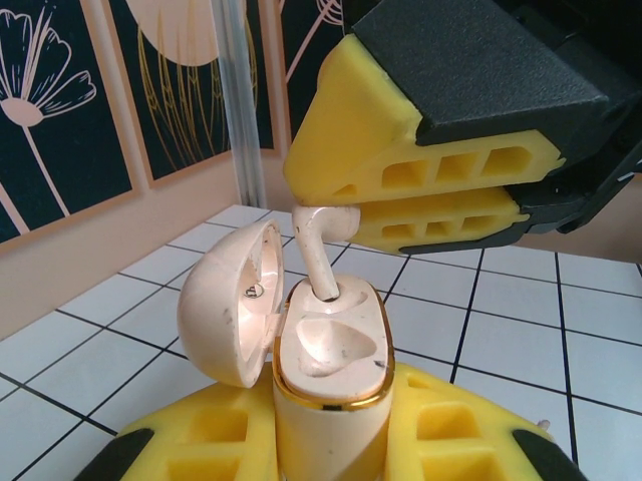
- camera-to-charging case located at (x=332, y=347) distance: 3 inches
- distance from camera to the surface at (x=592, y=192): 4 inches
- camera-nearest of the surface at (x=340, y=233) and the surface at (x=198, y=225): the surface at (x=340, y=233)
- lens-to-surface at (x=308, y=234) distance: 4 inches
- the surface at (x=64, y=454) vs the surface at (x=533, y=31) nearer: the surface at (x=533, y=31)
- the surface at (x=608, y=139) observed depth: 4 inches
